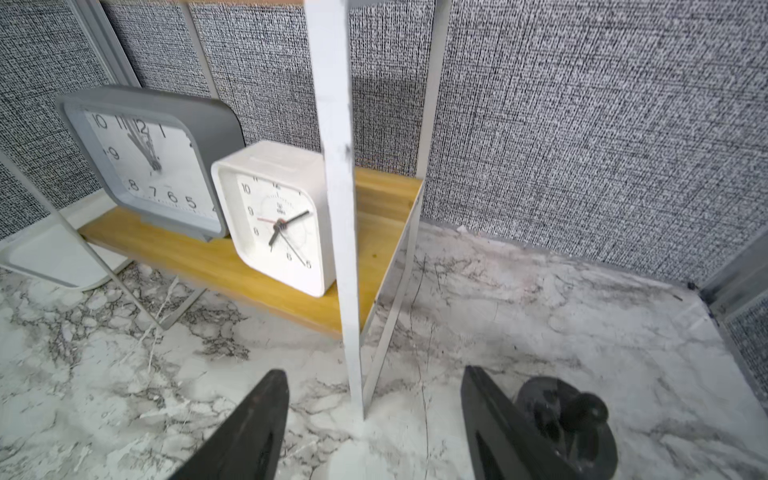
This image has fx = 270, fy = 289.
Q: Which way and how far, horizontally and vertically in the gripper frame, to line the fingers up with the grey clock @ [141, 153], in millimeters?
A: left 193 millimeters, then up 44 millimeters
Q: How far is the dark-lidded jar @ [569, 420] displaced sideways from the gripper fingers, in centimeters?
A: right 12.8 centimeters
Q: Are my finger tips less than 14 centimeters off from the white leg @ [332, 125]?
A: yep
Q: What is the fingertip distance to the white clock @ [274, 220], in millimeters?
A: ~135 millimeters
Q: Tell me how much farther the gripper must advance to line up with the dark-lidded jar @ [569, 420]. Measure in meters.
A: ~0.045 meters
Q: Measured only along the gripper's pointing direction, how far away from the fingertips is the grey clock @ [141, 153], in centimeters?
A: ~16.0 centimeters
